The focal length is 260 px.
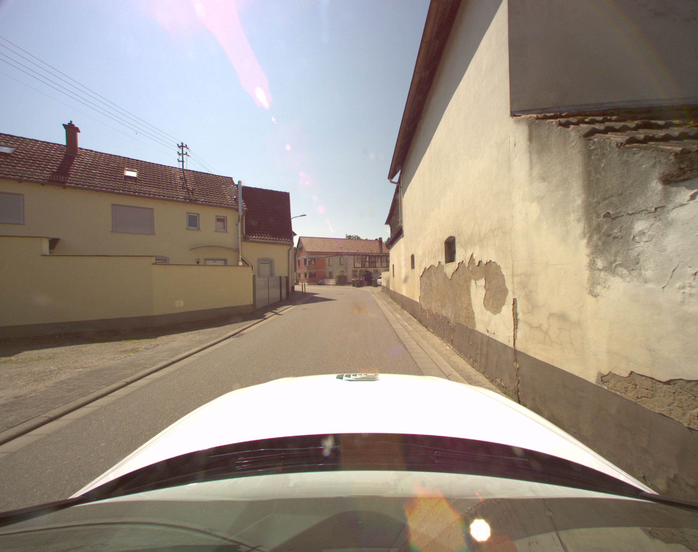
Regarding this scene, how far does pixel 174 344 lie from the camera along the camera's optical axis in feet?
21.1

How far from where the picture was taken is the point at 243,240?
16.4 metres

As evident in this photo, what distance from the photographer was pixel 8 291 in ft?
23.9

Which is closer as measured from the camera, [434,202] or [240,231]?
[434,202]

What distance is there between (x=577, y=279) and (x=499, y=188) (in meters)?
1.46

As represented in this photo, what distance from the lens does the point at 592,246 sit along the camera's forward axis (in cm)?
190

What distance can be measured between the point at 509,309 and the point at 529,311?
34cm

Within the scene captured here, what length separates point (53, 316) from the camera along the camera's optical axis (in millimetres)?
7639

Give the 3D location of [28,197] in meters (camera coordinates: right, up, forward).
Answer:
(-14.10, 3.28, 11.33)

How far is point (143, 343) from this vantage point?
649cm

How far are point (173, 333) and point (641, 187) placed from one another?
9855mm

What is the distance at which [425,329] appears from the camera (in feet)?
22.6

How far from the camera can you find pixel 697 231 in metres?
1.34

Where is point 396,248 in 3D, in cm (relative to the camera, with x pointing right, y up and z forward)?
(210, 124, 1290)

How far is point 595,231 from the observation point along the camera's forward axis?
1.89m

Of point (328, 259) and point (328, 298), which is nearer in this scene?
point (328, 298)

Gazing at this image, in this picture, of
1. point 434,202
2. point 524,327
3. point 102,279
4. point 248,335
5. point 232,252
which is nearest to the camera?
point 524,327

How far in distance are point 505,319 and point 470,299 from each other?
1.02m

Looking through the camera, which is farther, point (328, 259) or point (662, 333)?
point (328, 259)

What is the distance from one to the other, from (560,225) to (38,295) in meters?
12.1

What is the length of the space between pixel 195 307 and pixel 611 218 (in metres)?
11.1

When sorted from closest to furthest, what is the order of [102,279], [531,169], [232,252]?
[531,169] < [102,279] < [232,252]

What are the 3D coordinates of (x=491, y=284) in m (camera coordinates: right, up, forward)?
(1.77, -0.12, 3.37)
